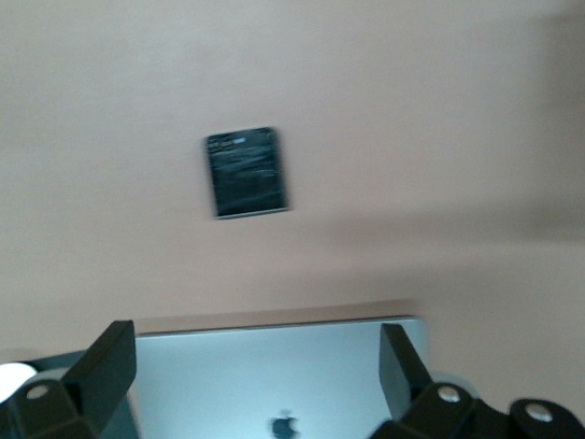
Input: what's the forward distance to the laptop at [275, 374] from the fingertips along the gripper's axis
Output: About 25.3 cm along the axis.
